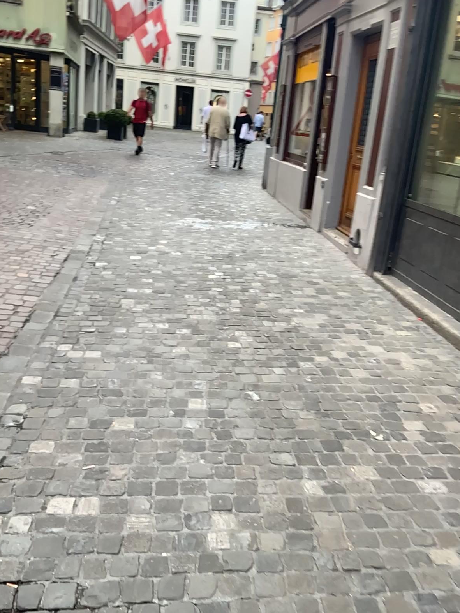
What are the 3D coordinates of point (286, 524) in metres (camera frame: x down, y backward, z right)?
(0.78, -2.22, 0.20)

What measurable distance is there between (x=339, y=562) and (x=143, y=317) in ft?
8.26

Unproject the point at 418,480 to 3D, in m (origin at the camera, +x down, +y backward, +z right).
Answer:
(0.72, -2.54, 0.77)

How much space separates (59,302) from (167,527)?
101 inches

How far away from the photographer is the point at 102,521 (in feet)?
7.10

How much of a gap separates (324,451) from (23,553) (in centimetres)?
131

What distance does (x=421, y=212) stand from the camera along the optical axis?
15.8ft

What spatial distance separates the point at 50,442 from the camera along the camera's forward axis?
104 inches

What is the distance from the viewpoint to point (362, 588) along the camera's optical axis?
1.93m

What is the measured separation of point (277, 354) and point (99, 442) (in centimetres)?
142

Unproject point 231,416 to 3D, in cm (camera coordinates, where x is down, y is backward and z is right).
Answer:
(53, -298, 1)

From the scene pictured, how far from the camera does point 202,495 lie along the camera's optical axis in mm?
2352

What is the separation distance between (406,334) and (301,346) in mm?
832

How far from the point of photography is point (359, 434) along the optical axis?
2901 millimetres

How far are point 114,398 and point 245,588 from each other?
1373 millimetres

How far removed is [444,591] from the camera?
193cm

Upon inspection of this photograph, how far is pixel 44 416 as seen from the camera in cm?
286

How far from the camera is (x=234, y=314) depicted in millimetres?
4423
